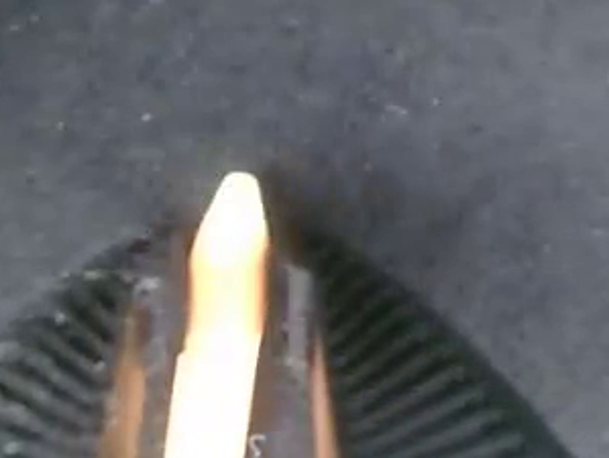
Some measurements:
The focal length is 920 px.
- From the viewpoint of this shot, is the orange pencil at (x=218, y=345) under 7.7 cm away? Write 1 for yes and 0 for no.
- 0
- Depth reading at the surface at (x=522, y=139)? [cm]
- Maybe 11.1 cm.
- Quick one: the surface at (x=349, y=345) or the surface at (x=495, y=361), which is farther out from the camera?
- The surface at (x=495, y=361) sits farther back.
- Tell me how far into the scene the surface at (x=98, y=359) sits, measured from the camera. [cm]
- 10.2 cm or so.
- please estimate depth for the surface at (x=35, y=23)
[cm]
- Estimated at 10.5 cm.
